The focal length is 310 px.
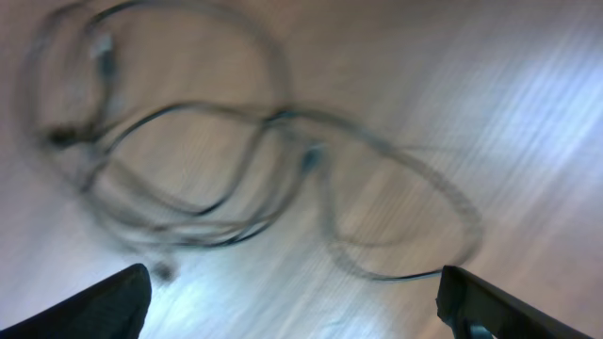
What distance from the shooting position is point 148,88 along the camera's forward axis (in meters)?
0.242

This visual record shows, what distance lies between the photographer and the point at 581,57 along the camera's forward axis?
22.6cm

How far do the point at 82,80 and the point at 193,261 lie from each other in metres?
0.173

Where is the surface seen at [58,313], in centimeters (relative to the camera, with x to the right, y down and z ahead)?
(-4.9, 3.0, 6.2)

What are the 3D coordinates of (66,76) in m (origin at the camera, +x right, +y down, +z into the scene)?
(-0.187, -0.074, 0.243)

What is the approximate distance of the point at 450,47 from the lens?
228 mm

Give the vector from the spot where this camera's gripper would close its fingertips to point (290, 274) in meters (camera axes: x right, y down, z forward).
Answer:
(-0.007, 0.056, 0.167)

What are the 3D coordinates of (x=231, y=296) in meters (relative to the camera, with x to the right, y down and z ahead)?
(-0.059, 0.112, 0.268)

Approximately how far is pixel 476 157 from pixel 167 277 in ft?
0.911

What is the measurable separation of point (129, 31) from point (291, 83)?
13.2 centimetres

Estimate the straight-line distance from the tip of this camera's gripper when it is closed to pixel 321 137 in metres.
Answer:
0.160

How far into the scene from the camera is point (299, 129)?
242mm

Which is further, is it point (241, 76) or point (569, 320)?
point (569, 320)

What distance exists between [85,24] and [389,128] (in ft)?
0.824

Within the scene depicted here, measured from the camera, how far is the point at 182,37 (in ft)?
0.769

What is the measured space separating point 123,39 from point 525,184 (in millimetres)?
338

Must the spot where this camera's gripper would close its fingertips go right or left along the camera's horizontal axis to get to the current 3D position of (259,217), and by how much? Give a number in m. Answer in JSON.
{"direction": "left", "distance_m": 0.032}

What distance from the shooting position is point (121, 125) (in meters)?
0.247

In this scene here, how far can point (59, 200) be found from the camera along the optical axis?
0.260m

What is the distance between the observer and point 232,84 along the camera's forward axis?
23.8 centimetres

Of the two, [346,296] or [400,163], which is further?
[346,296]

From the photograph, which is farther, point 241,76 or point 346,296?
point 346,296

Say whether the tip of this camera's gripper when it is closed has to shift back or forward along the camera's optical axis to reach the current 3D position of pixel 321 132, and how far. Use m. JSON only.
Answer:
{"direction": "forward", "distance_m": 0.147}

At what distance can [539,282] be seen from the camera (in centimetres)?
25.5

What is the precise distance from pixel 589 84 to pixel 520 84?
0.165 feet
